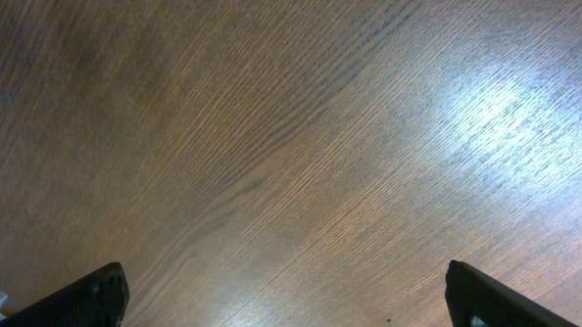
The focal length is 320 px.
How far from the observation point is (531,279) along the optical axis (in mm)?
307

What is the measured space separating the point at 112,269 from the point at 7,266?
0.31 m

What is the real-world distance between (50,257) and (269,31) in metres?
0.29

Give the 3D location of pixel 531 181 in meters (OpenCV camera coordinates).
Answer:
(0.196, 0.015, 0.264)

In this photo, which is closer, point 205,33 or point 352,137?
point 205,33

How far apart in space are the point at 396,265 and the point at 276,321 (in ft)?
0.44

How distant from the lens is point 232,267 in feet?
0.97

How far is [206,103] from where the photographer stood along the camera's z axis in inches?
9.18

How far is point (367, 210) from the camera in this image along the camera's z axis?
10.74 inches

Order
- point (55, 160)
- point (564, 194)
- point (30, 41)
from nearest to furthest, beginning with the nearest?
point (30, 41), point (55, 160), point (564, 194)

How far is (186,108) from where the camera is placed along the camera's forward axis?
0.769 feet

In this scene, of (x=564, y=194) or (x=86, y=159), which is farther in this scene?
(x=564, y=194)

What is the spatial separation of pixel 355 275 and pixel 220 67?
8.69 inches

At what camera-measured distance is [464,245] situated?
0.949 feet

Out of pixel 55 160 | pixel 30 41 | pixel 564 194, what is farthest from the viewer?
pixel 564 194

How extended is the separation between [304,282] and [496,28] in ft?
0.84

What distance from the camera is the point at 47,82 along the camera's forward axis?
225 mm

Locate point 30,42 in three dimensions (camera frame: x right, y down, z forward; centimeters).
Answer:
(-18.2, -8.5, 21.3)

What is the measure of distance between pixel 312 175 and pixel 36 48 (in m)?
0.22

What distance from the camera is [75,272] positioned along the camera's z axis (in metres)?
0.30

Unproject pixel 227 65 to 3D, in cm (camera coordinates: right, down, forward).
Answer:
(-4.5, -6.9, 22.2)

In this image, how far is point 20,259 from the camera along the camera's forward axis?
0.949 ft

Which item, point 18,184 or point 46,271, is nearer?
point 18,184
